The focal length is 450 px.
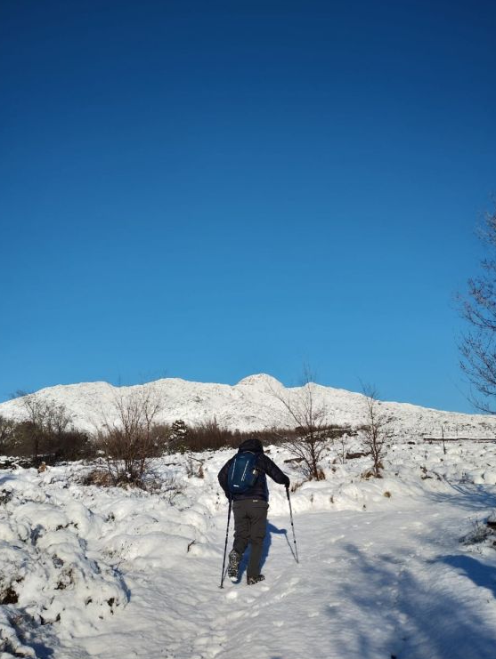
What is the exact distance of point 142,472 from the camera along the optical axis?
13.6m

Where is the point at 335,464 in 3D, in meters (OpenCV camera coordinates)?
(3.22, 5.04, 16.56)

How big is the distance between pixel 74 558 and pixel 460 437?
34140 mm

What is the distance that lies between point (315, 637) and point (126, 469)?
10115 millimetres

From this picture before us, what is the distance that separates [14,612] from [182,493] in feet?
23.9

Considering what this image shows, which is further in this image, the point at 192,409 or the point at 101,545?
the point at 192,409

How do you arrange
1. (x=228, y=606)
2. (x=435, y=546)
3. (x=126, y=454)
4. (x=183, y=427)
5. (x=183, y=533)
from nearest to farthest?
(x=228, y=606) < (x=435, y=546) < (x=183, y=533) < (x=126, y=454) < (x=183, y=427)

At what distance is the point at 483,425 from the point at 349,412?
25.2 metres

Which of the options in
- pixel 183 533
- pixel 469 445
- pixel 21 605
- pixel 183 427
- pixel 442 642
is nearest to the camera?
pixel 442 642

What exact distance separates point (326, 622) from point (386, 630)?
61cm

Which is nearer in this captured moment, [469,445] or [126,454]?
[126,454]

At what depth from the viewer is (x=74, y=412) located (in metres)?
67.1

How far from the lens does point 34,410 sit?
110ft

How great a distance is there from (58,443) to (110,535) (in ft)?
75.0

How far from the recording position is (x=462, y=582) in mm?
4659

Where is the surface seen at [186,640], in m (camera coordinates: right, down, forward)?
(-0.65, 3.30, 4.72)

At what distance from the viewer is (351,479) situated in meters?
12.7

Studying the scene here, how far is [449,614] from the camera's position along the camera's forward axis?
13.4 ft

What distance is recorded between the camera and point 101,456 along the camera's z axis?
17.4 meters

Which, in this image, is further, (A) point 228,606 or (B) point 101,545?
(B) point 101,545

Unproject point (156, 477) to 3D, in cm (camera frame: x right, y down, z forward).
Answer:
(-282, 458, 1380)

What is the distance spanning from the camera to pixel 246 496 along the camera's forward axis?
689cm

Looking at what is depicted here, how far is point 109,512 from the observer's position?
8.76 m
